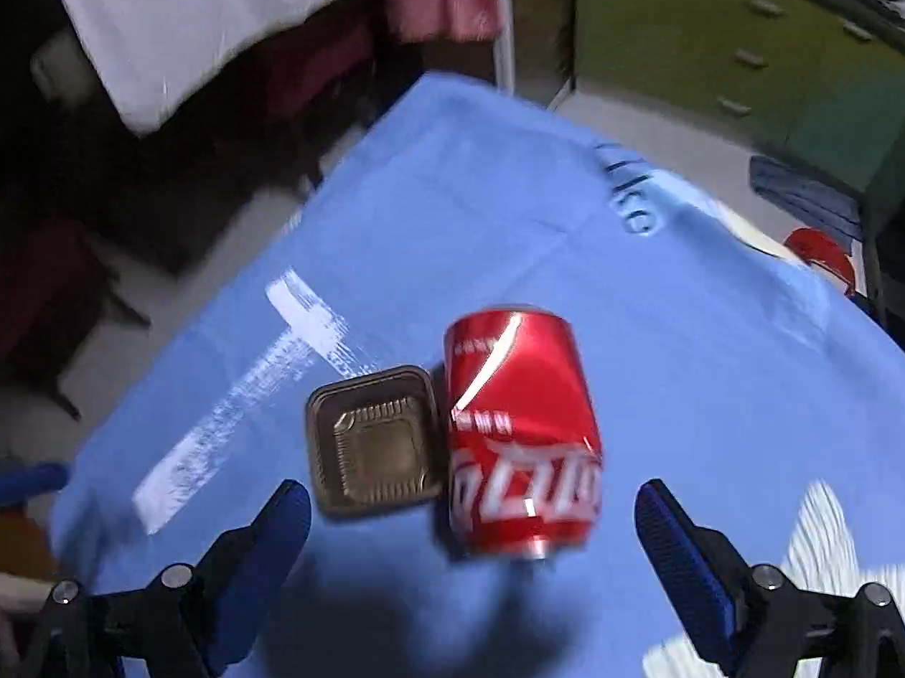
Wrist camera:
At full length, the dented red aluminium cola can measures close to 10.2 centimeters.
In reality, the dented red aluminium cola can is 6.2 centimeters wide.
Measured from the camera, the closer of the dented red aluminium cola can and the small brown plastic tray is the dented red aluminium cola can.
